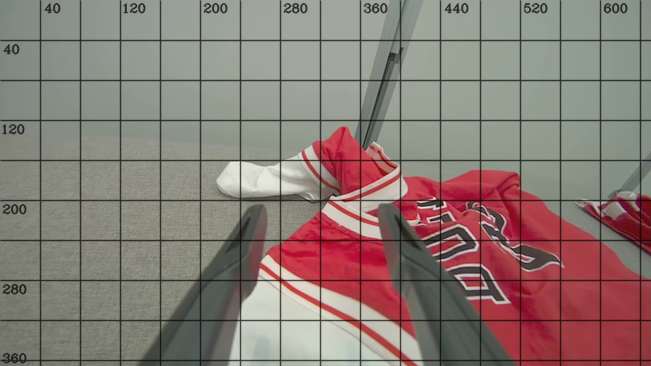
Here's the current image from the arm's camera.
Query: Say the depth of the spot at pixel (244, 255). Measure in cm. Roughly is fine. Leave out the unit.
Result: 8
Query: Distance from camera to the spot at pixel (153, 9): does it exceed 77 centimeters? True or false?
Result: false
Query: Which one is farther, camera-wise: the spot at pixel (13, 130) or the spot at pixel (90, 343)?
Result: spot at pixel (13, 130)
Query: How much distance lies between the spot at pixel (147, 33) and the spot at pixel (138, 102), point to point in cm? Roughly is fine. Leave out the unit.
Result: 14
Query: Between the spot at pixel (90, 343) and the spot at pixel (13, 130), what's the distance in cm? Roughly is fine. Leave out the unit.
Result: 70
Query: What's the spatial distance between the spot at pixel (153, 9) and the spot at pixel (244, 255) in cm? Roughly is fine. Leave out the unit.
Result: 60
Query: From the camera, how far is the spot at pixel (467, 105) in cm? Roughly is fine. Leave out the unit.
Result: 72
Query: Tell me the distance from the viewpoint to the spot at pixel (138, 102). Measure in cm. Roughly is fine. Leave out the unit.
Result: 58
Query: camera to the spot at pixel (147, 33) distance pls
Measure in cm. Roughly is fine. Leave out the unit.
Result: 51
